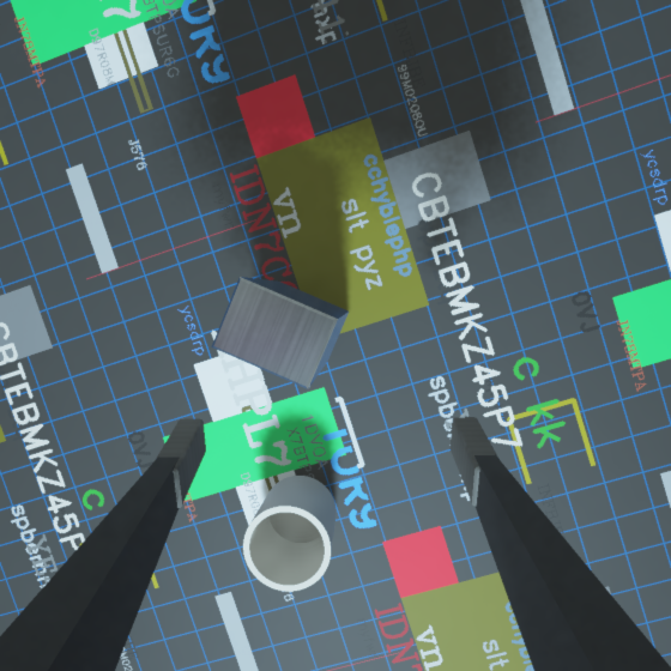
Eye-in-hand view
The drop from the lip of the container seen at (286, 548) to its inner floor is 3.2 cm.
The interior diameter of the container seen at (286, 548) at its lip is 2.8 cm.
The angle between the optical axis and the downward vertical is 6°.
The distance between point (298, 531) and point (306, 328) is 11.4 cm.
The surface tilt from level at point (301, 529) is 0°.
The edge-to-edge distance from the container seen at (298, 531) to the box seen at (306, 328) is 5.1 cm.
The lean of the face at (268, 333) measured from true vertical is 90°.
